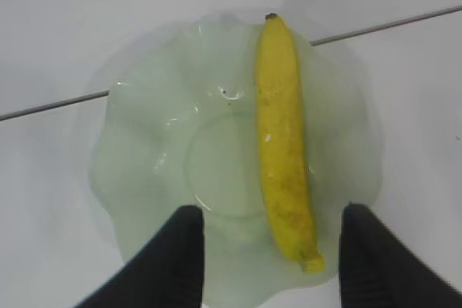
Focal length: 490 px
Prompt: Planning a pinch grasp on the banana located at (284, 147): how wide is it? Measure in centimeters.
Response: 3.8 centimeters.

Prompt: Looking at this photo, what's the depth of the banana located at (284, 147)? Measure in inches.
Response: 15.3 inches.

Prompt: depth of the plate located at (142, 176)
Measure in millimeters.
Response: 394 millimeters.

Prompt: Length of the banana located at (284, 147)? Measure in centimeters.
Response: 19.1 centimeters.

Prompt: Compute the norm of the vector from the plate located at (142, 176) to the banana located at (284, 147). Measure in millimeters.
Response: 115 millimeters.

